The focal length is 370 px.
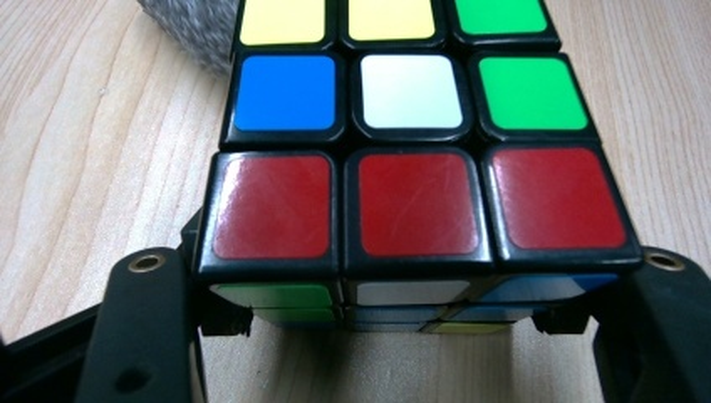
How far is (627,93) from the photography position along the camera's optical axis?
13.1cm

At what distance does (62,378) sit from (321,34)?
6.8 centimetres

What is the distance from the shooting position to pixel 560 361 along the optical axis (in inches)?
3.59

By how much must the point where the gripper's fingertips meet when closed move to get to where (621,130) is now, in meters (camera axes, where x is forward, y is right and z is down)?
(0.012, 0.081, -0.026)

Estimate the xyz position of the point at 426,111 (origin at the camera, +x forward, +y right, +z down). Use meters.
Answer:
(0.056, 0.011, -0.014)

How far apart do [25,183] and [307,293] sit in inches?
4.59

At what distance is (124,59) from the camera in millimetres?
138

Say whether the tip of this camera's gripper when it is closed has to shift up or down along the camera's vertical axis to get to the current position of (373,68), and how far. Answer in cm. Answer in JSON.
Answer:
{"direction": "up", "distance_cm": 2.4}

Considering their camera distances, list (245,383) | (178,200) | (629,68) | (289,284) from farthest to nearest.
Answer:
(629,68), (178,200), (245,383), (289,284)

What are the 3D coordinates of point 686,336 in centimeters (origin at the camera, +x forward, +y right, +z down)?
(4.5, 4.1, 1.7)

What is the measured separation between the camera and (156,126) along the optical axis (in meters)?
0.124

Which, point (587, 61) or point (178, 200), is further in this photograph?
point (587, 61)

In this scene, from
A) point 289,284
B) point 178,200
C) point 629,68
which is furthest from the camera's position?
point 629,68

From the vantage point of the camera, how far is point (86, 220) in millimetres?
108

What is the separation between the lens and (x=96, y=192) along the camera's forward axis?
113 millimetres

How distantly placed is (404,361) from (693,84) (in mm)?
146

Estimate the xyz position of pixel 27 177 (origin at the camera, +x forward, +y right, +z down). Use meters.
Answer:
(0.115, -0.105, -0.008)

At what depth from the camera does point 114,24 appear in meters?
0.147

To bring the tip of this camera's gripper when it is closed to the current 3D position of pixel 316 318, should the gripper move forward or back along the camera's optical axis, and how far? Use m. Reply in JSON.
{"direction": "back", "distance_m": 0.039}

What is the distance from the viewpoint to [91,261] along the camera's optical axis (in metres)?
0.103

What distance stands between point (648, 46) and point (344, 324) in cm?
15.9

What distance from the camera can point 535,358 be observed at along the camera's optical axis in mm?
92

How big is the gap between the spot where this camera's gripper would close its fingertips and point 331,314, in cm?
4.9

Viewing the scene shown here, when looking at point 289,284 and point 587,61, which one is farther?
point 587,61

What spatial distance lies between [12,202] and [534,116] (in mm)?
145

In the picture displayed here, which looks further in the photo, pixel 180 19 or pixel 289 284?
pixel 180 19

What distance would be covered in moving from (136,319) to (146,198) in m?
0.075
